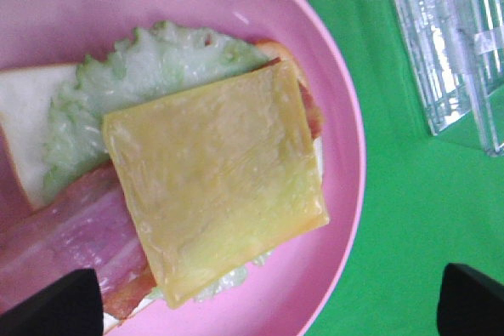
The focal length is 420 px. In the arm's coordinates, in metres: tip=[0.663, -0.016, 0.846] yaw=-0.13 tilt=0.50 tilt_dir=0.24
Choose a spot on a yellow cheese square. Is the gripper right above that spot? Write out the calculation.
Yellow cheese square: pixel (217, 179)
Going straight down, the gripper lands at: (187, 225)
Error right in the picture: about 0.015 m
Error up in the picture: about 0.020 m
Picture right, in the arm's axes = (cos(yaw), sin(yaw)) = (cos(-0.13), sin(-0.13)) = (0.992, -0.130)
Picture up, in the arm's axes = (-sin(yaw), cos(yaw)) = (0.130, 0.992)
Move = error right * picture right + error up * picture up = 0.015 * (0.992, -0.130) + 0.020 * (0.130, 0.992) = (0.017, 0.018) m
New position = tip + move = (0.663, -0.016) + (0.017, 0.018) = (0.680, 0.002) m
Length of the move = sqrt(0.017^2 + 0.018^2) = 0.025 m
Lined up (within 0.02 m)? 0.025 >= 0.02, so no
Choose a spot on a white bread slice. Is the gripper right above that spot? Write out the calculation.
White bread slice: pixel (21, 111)
Going straight down, the gripper lands at: (187, 225)
Error right in the picture: about -0.061 m
Error up in the picture: about 0.050 m
Picture right, in the arm's axes = (cos(yaw), sin(yaw)) = (cos(-0.13), sin(-0.13)) = (0.992, -0.130)
Picture up, in the arm's axes = (-sin(yaw), cos(yaw)) = (0.130, 0.992)
Move = error right * picture right + error up * picture up = -0.061 * (0.992, -0.130) + 0.050 * (0.130, 0.992) = (-0.054, 0.058) m
New position = tip + move = (0.663, -0.016) + (-0.054, 0.058) = (0.609, 0.042) m
Length of the move = sqrt((-0.054)^2 + 0.058^2) = 0.079 m
Lined up (within 0.02 m)? 0.079 >= 0.02, so no
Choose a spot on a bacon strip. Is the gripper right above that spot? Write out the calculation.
Bacon strip: pixel (77, 234)
Going straight down, the gripper lands at: (187, 225)
Error right in the picture: about -0.044 m
Error up in the picture: about 0.000 m
Picture right, in the arm's axes = (cos(yaw), sin(yaw)) = (cos(-0.13), sin(-0.13)) = (0.992, -0.130)
Picture up, in the arm's axes = (-sin(yaw), cos(yaw)) = (0.130, 0.992)
Move = error right * picture right + error up * picture up = -0.044 * (0.992, -0.130) + 0.000 * (0.130, 0.992) = (-0.044, 0.006) m
New position = tip + move = (0.663, -0.016) + (-0.044, 0.006) = (0.619, -0.010) m
Length of the move = sqrt((-0.044)^2 + 0.006^2) = 0.044 m
Lined up (within 0.02 m)? 0.044 >= 0.02, so no
